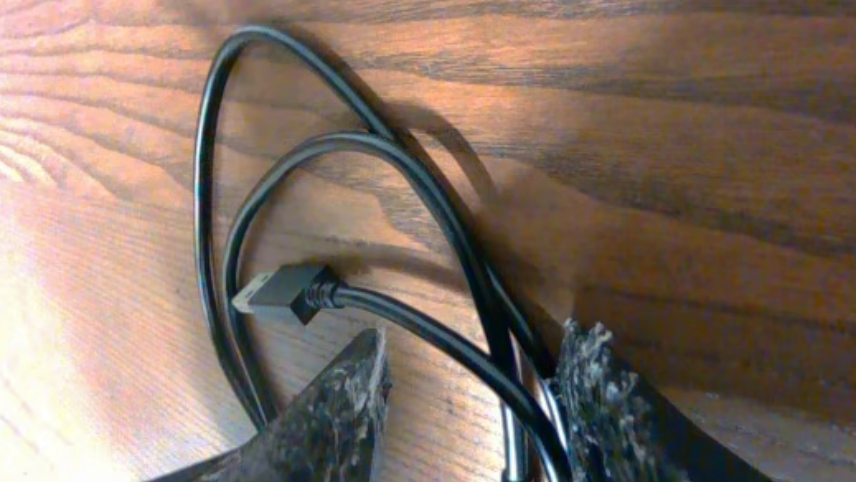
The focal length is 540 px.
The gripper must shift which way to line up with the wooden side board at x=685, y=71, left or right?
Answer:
right
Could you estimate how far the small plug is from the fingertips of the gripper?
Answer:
approximately 59mm
